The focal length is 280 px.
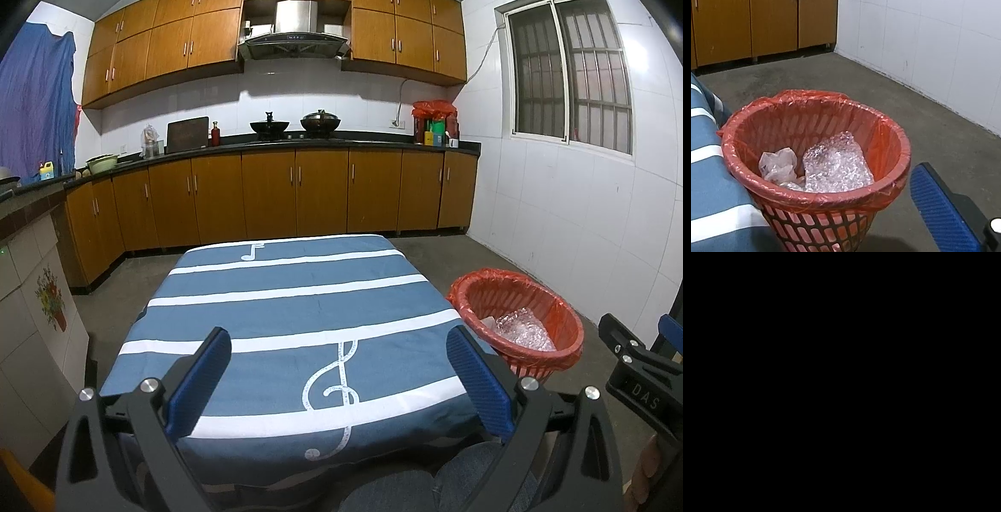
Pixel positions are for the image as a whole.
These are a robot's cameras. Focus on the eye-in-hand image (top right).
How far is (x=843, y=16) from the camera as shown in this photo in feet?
7.205

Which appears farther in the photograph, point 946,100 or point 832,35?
point 832,35

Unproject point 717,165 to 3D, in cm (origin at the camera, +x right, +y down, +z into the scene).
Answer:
(-16.5, 5.5, 34.1)

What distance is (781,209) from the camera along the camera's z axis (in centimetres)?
32.0

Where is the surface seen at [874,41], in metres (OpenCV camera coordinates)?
(0.219, -0.611, 2.017)

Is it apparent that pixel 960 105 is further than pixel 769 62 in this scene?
No

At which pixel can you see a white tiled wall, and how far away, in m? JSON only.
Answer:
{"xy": [978, 26], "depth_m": 1.348}

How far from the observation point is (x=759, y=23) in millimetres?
1867

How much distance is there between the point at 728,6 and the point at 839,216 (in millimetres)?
1769

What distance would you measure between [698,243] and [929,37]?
5.488ft

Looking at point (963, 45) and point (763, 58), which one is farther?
point (763, 58)

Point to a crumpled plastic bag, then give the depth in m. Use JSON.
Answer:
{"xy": [778, 162], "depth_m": 0.441}

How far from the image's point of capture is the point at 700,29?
1616 millimetres

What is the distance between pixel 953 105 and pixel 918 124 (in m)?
0.331

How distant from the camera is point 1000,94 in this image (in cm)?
136.2

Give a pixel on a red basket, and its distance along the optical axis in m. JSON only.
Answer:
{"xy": [817, 204], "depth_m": 0.313}

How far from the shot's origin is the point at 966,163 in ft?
4.019

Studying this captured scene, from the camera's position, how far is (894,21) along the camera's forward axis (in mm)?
1804

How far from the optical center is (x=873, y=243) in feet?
2.718

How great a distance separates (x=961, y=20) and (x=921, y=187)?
156.5cm
